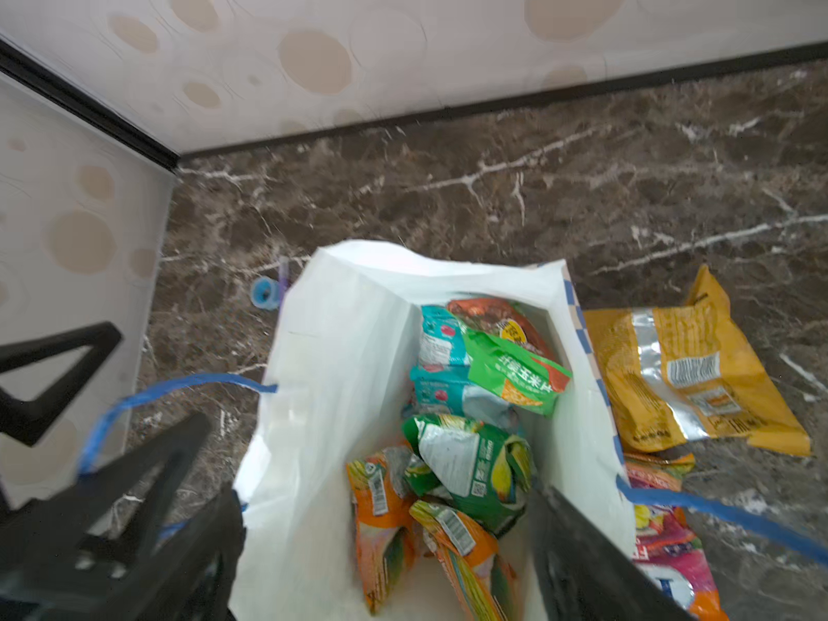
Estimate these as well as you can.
Measured sideways from the fingers, the position of the green packet at (x=478, y=460) is 9.3 cm right.
The estimated depth of the green packet at (x=478, y=460) from the camera is 34.2 cm.
